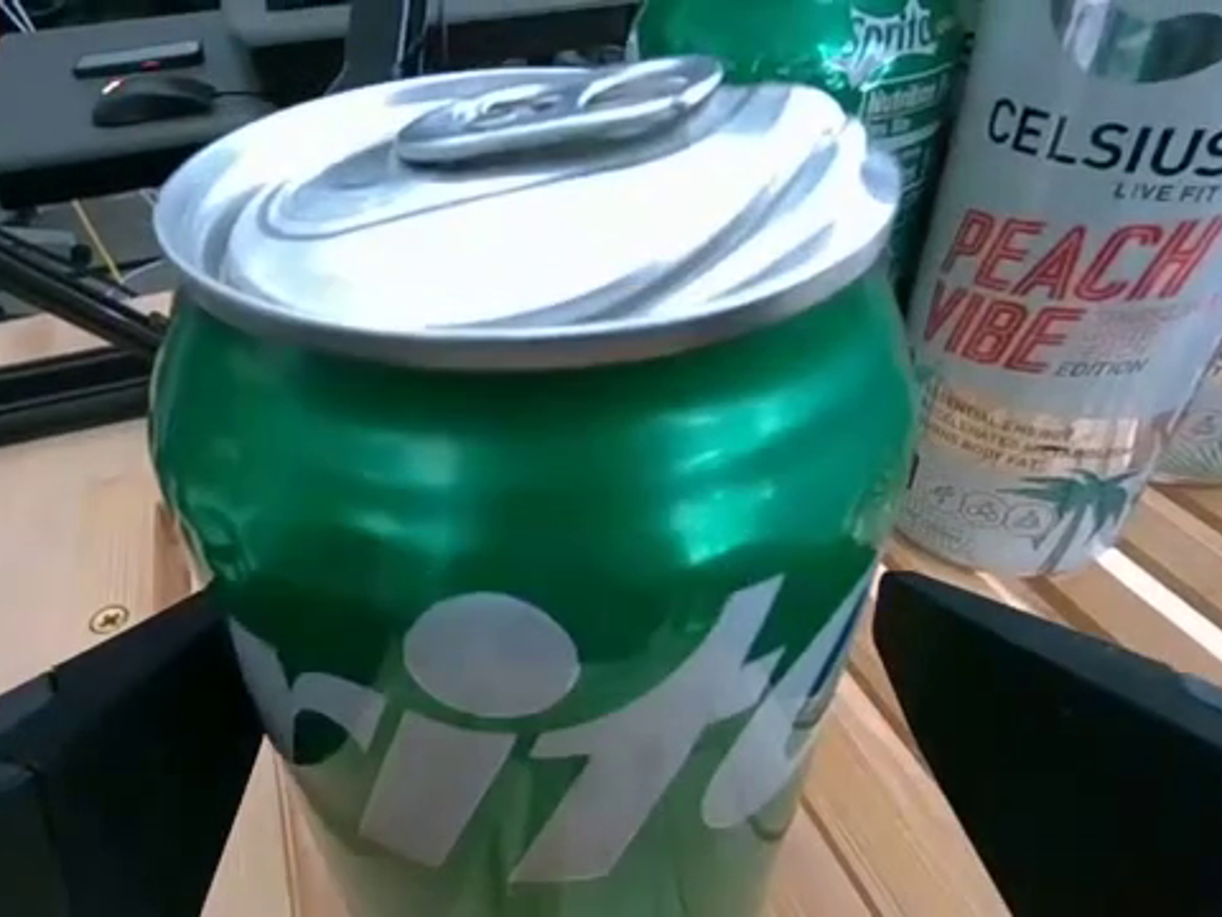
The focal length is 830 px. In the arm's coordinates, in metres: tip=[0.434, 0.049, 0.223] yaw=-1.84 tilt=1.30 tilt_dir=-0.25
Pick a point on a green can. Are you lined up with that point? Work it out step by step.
Green can: at (533, 416)
Going straight down, the gripper lands at: (601, 598)
Offset right in the picture: about -0.006 m
Offset up in the picture: about -0.024 m (as if seen from straight overhead; perspective puts the point's pixel above the landing spot)
Picture right, in the arm's axes = (cos(yaw), sin(yaw)) = (cos(-1.84), sin(-1.84)) = (-0.266, -0.964)
Picture up, in the arm's axes = (-sin(yaw), cos(yaw)) = (0.964, -0.266)
Move = offset right * picture right + offset up * picture up = -0.006 * (-0.266, -0.964) + (-0.024) * (0.964, -0.266) = (-0.022, 0.012) m
Target = tip + move = (0.434, 0.049) + (-0.022, 0.012) = (0.412, 0.061) m
Distance to move = sqrt((-0.022)^2 + 0.012^2) = 0.025 m
Lined up (within 0.02 m)? 0.025 >= 0.02, so no
